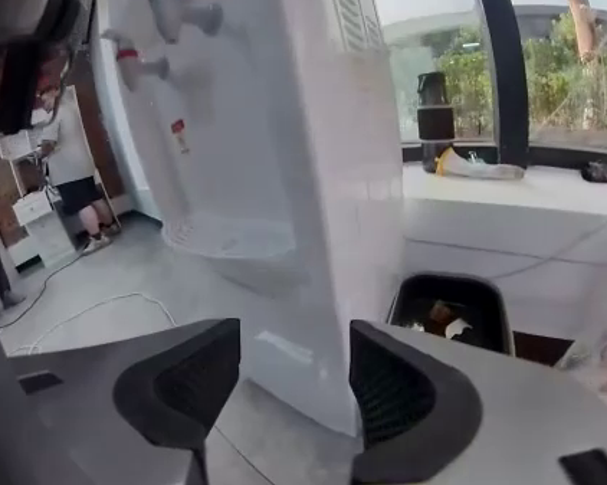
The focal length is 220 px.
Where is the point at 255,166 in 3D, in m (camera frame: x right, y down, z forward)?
(-0.041, -0.065, 0.176)

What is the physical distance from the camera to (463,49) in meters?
0.393

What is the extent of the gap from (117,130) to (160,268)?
70.27 inches

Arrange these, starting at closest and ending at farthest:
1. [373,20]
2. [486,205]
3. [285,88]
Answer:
[285,88] < [373,20] < [486,205]

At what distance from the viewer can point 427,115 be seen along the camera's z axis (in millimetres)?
429

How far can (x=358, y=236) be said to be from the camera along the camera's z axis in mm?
196

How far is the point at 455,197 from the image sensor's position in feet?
1.131

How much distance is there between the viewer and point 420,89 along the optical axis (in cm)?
41.1

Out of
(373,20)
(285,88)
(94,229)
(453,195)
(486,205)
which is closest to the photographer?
(285,88)

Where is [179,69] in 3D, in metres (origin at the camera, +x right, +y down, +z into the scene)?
(-0.126, -0.173, 0.162)

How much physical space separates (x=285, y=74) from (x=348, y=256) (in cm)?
14.1

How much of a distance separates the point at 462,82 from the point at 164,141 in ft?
2.491

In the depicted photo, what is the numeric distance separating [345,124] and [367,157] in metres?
0.055

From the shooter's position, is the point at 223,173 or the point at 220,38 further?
the point at 223,173

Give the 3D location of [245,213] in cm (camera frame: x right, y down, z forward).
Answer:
(-6.1, -2.9, 22.0)

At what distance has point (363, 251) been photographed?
8.36 inches

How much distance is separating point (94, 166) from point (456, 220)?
2894 mm

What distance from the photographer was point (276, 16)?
0.086 m

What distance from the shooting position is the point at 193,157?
8.77 inches

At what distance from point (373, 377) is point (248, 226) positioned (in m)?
0.183

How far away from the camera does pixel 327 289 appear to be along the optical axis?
169 mm

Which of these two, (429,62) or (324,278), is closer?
(324,278)

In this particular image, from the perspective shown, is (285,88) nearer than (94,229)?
Yes
